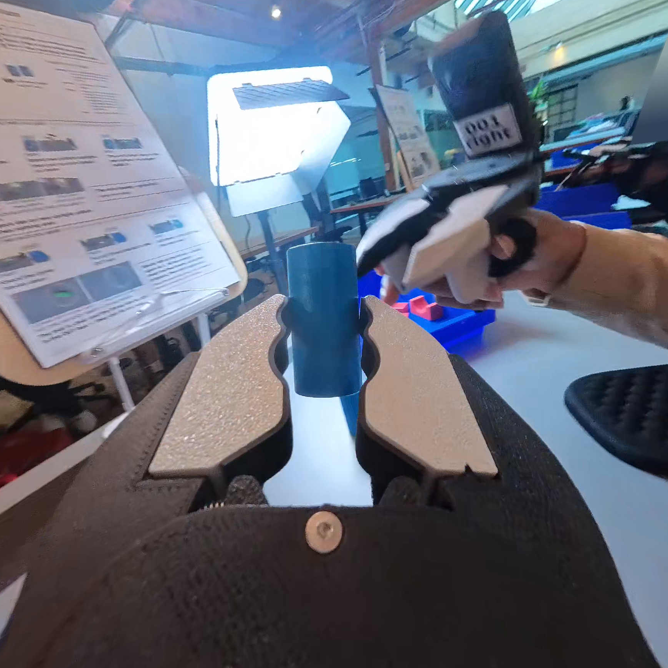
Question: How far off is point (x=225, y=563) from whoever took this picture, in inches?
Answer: 1.9 in from the camera.

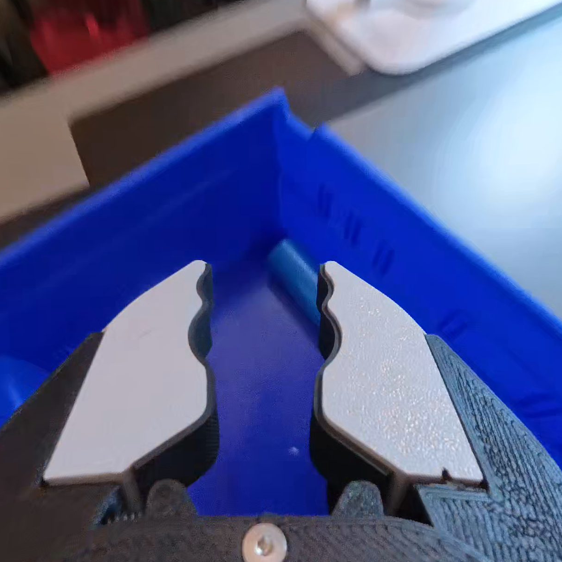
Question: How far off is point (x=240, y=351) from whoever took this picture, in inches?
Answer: 9.5 in from the camera.

